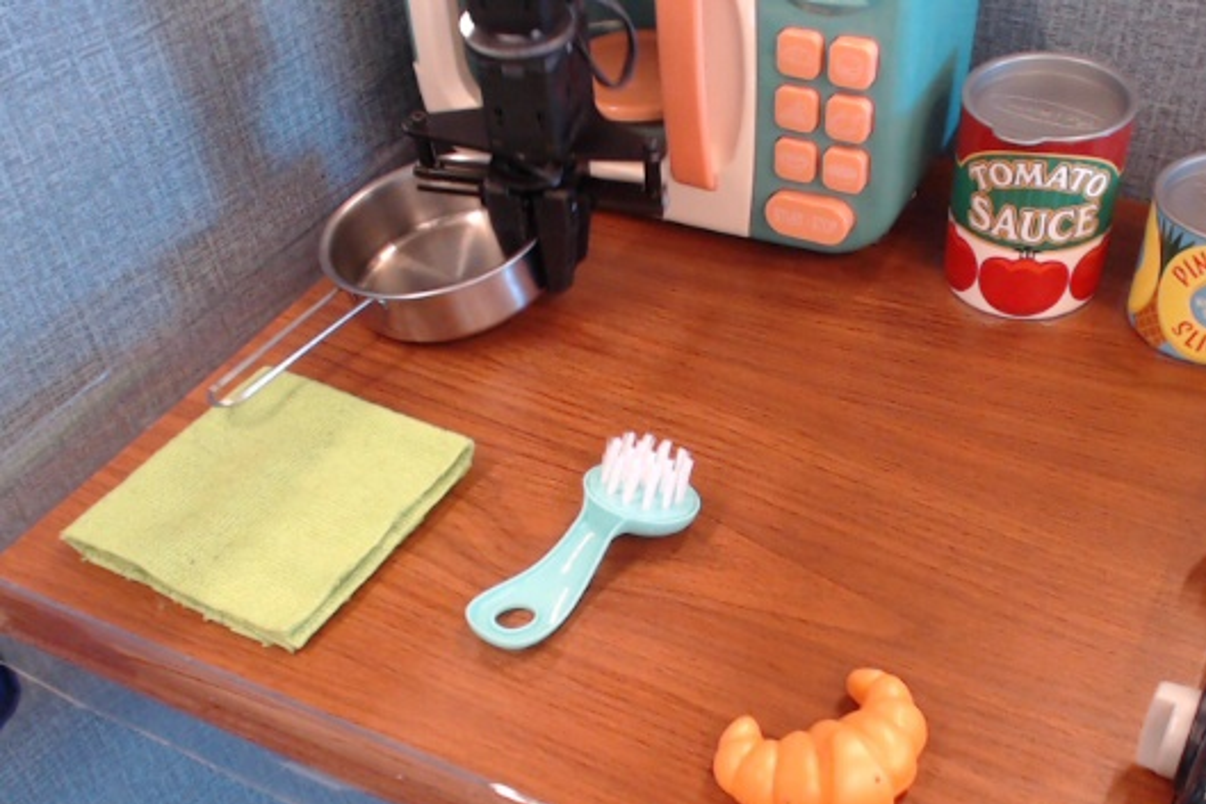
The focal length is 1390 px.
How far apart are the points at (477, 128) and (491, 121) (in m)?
0.017
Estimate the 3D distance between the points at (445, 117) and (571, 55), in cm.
5.7
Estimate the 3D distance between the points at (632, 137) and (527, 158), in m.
0.040
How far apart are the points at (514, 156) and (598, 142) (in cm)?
3.2
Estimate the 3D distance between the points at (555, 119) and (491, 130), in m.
0.026
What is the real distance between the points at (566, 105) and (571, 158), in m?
0.019
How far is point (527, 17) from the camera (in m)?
0.473
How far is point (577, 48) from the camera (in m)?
0.512
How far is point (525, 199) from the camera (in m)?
0.539
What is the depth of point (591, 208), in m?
0.535
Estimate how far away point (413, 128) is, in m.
0.525
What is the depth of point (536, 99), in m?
0.496
